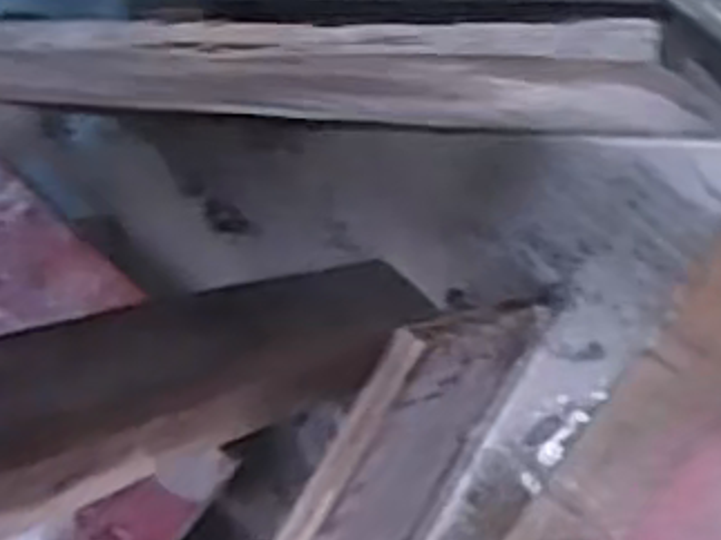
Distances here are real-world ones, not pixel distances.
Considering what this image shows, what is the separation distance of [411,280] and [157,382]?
1.572 feet

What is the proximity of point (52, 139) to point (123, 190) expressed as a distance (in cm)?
8.7

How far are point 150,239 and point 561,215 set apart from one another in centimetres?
40.8

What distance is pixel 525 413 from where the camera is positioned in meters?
1.227

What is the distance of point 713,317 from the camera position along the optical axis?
1.127m

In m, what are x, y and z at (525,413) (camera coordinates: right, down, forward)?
(0.151, 0.131, 1.227)

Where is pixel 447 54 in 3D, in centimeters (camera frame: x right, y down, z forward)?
(4.0, -10.0, 62.6)

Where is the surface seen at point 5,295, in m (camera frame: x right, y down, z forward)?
(-0.243, 0.015, 1.030)

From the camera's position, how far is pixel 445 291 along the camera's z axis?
4.122ft

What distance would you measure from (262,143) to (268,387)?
1.483ft

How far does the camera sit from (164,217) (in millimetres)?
1361

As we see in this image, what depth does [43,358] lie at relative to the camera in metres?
0.800

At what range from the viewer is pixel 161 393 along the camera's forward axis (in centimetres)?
82.4

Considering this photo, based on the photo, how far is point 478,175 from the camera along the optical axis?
1241 mm

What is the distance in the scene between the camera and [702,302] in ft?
3.700

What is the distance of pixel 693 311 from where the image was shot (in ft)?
3.712
